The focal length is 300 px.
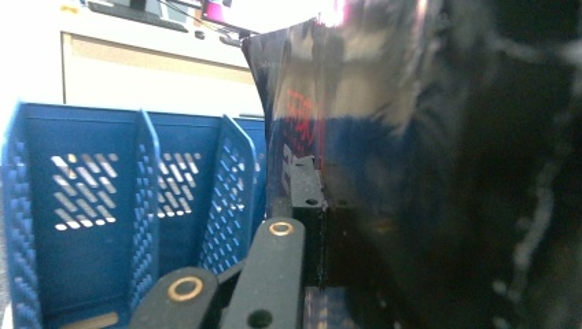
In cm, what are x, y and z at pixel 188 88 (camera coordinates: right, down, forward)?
(-52.6, -39.1, 152.1)

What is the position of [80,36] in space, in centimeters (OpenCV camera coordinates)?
(-86.3, -52.5, 120.7)

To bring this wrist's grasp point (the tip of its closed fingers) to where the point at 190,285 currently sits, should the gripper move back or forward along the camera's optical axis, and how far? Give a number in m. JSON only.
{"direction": "back", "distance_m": 0.055}

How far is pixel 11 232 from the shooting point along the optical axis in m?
0.184

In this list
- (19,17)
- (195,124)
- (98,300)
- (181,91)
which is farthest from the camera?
(181,91)

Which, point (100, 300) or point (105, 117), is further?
point (100, 300)

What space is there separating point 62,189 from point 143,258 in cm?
9.8

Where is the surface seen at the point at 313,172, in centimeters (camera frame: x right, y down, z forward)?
(0.8, 0.3, 10.7)

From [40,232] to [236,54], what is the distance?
1.436m

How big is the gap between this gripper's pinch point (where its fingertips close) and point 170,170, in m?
0.255

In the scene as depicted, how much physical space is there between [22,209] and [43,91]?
52.96 inches

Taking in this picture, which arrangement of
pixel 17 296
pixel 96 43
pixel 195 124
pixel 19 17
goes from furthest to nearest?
pixel 96 43 > pixel 19 17 > pixel 195 124 > pixel 17 296

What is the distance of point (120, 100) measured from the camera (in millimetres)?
1406

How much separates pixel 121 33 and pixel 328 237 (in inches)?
59.08

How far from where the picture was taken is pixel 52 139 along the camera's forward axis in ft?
0.823

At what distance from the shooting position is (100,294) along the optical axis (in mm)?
355

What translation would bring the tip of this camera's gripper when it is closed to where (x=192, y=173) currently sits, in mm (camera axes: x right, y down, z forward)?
(-122, 3, 227)

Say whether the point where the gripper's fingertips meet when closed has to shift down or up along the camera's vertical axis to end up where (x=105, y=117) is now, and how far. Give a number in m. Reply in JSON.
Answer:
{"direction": "up", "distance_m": 0.050}

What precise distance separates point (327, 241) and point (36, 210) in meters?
0.306

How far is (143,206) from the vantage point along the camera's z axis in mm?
268

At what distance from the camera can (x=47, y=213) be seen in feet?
0.912

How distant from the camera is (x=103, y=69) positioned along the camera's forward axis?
1307 mm

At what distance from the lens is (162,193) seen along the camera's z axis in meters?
0.336

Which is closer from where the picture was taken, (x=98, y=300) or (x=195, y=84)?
(x=98, y=300)

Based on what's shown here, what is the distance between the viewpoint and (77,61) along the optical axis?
4.097ft

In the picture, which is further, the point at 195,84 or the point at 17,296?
the point at 195,84

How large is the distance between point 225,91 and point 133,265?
4.616ft
